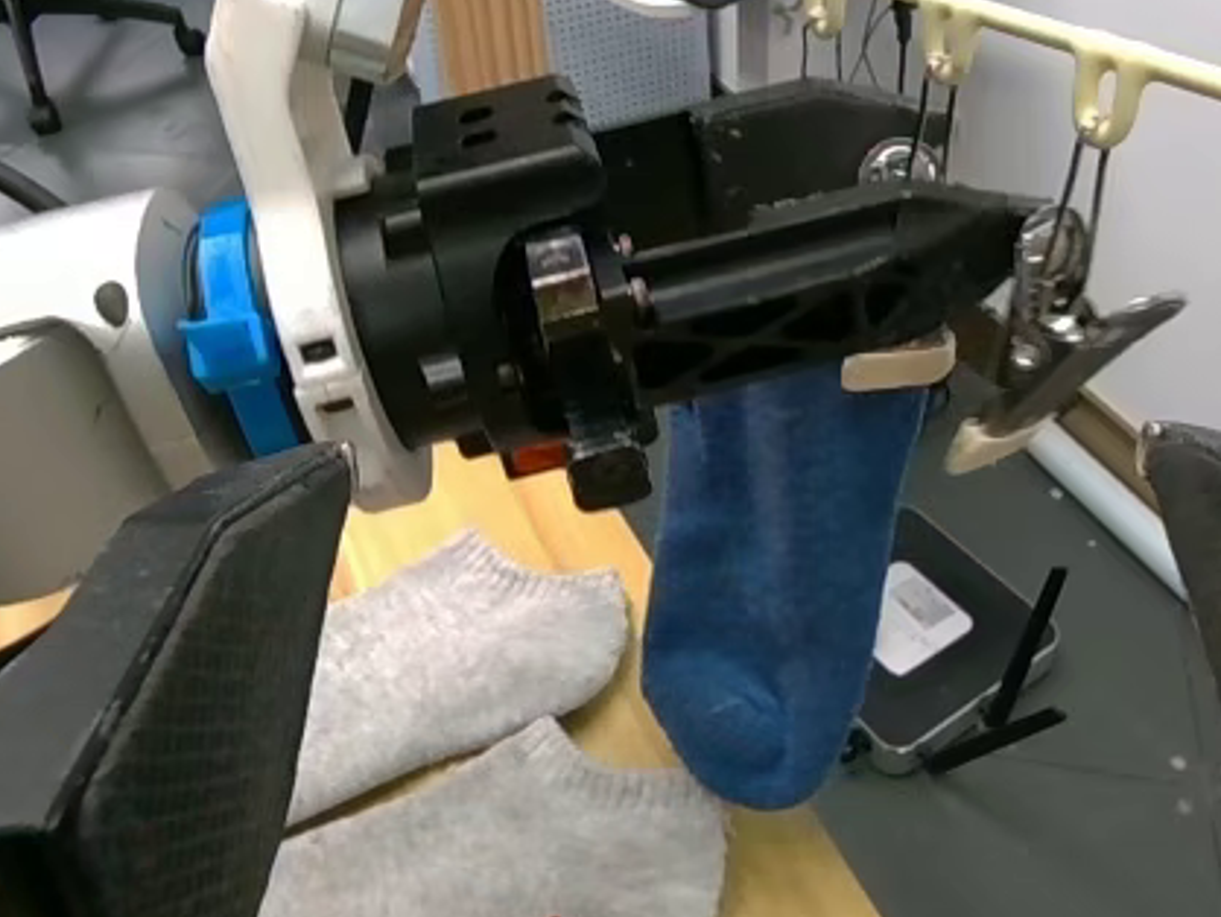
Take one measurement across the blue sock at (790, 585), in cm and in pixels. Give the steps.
Real span ≈ 5.3 cm
Endpoints: (654, 557), (877, 604)
Span in the image = √((877 - 654)² + (604 - 557)²) = 228 px
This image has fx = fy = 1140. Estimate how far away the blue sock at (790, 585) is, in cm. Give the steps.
Distance from the camera = focal length × real span / span in the image = 1140 × 5.3 / 228 = 26.5 cm
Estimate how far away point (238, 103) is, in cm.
15.6
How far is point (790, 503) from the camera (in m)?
0.23
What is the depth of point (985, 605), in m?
1.08
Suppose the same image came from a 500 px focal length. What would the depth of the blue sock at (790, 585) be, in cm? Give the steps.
Distance from the camera = focal length × real span / span in the image = 500 × 5.3 / 228 = 11.6 cm
